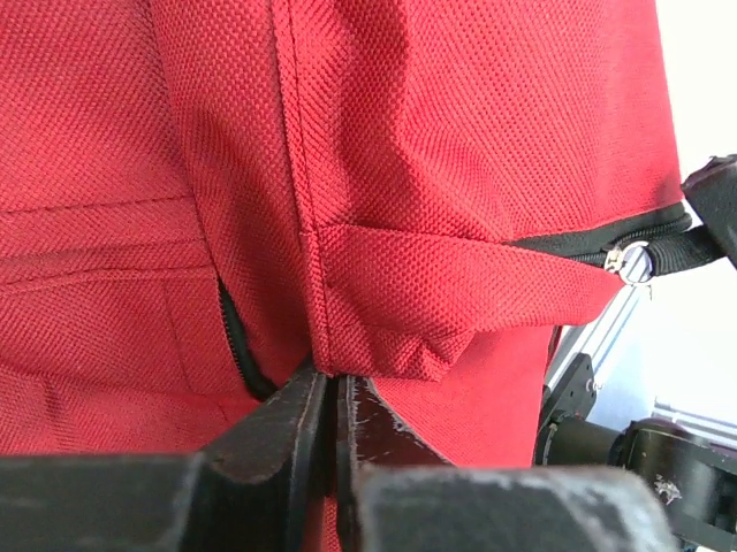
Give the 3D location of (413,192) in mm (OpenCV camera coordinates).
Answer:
(10, -18, 106)

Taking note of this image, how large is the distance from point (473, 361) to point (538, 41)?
0.288ft

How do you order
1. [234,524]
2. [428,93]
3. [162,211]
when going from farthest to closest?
[162,211] → [428,93] → [234,524]

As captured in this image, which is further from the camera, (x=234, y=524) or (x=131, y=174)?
(x=131, y=174)

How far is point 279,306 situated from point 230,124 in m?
0.047

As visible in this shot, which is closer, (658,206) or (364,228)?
(364,228)

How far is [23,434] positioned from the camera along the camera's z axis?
0.143 meters

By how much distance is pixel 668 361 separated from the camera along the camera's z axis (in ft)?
2.274

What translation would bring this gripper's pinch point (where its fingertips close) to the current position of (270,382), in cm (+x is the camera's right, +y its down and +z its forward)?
(-2.0, 0.6, -0.2)

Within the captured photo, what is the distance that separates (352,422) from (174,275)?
0.228 ft

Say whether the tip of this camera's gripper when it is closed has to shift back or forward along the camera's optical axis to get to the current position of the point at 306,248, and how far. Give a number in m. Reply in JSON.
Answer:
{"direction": "back", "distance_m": 0.037}

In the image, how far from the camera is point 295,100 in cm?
10.1

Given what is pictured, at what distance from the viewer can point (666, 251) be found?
0.473ft

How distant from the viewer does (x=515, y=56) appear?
109 millimetres

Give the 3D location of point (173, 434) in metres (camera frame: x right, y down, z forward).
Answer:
(-0.062, 0.050, 0.155)

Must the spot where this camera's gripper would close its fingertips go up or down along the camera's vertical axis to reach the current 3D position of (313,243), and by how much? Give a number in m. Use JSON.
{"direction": "up", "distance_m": 0.032}

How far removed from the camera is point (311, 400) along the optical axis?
0.333 feet

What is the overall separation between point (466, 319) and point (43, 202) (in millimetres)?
105

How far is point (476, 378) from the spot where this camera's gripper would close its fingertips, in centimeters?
4.4

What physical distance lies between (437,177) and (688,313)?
2.168 feet

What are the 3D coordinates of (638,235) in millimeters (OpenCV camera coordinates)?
(78, -12, 144)

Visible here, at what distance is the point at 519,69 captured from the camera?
110 mm

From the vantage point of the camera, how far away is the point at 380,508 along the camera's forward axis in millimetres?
31

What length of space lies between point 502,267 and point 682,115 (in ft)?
1.673

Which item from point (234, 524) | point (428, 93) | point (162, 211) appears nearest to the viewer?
point (234, 524)

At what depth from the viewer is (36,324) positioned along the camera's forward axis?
0.413ft

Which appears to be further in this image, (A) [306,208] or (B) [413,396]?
(B) [413,396]
